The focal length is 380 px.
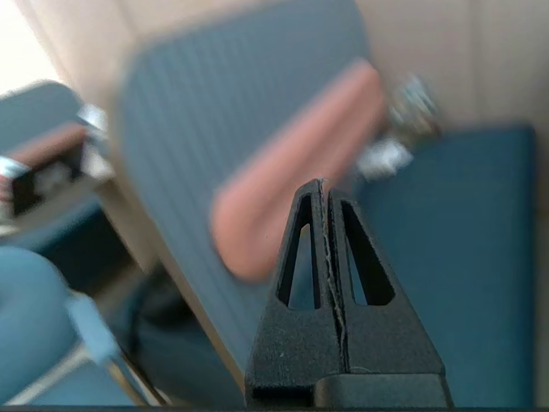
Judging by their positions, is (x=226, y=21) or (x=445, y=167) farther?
(x=445, y=167)

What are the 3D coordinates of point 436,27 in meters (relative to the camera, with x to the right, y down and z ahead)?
(0.548, -0.605, 1.289)

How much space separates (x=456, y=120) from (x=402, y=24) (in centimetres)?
40.9

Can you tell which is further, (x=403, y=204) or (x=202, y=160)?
(x=403, y=204)

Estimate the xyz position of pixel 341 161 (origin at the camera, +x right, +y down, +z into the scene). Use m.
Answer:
(0.181, -0.120, 1.047)

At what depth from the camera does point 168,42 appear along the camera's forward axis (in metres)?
0.619

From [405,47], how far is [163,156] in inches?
44.03

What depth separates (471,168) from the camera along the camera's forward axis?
1.181 meters

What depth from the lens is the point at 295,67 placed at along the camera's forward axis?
0.949 metres

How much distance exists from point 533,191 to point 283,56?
2.546ft

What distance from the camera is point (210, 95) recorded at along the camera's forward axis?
689mm

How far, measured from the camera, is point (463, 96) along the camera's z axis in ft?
4.531

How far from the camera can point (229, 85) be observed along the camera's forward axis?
73.8 cm

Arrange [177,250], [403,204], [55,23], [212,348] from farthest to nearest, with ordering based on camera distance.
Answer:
[55,23], [403,204], [212,348], [177,250]

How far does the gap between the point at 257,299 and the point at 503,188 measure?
755 millimetres

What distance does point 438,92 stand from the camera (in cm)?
141.0

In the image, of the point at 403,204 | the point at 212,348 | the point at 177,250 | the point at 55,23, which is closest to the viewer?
the point at 177,250

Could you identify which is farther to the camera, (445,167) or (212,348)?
(445,167)

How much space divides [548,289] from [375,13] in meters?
1.125

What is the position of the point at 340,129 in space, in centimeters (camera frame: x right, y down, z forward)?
(17.8, -21.0, 105.2)

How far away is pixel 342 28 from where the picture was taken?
1205mm

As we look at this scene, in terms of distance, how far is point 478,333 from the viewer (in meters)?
0.689

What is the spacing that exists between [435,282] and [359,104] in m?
0.594
